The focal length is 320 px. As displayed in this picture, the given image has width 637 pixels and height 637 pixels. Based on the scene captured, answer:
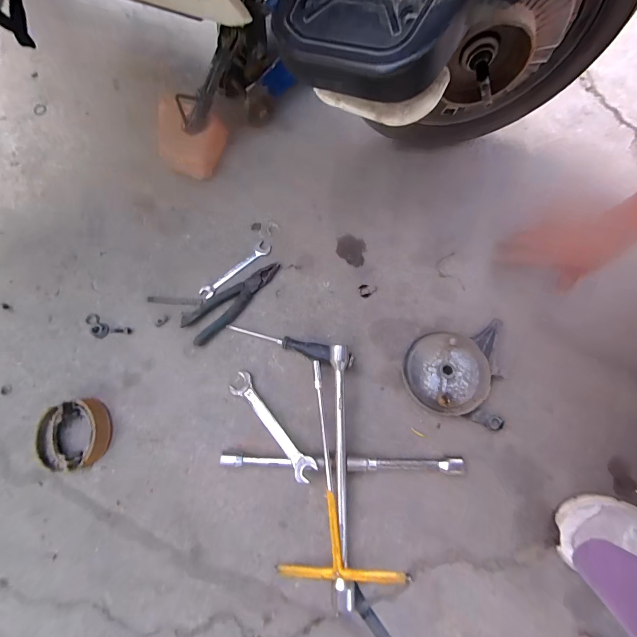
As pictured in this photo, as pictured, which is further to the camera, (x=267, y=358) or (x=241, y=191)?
(x=241, y=191)

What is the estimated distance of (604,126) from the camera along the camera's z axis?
23.19 inches

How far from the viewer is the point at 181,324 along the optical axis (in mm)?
528

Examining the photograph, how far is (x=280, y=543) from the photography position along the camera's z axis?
44.8cm

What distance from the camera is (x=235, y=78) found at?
59.1cm

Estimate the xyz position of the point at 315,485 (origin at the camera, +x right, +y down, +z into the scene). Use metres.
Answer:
(-0.005, 0.239, 0.453)

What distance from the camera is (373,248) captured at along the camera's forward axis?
0.563m

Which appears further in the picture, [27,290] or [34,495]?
[27,290]

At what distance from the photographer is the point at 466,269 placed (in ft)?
1.789

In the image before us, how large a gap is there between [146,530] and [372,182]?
0.677 m

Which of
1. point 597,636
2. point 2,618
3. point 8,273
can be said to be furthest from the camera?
point 8,273

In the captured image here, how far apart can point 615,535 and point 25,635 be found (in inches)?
32.16

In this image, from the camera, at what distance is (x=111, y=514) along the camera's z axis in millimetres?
467

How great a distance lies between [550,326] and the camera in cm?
52.3

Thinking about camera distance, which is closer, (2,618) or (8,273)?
(2,618)

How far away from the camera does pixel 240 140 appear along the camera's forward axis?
0.595 m

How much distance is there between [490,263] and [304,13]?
437 mm

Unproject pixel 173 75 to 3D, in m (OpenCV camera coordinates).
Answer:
(-0.303, -0.509, 0.663)

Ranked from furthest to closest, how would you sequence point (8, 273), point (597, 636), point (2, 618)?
point (8, 273) > point (2, 618) > point (597, 636)

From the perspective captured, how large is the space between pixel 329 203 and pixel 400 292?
8.38 inches

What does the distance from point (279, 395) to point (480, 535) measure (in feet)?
1.136

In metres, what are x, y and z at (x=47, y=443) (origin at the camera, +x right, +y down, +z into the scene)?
(-0.407, 0.187, 0.475)

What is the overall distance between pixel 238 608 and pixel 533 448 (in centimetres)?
48.4
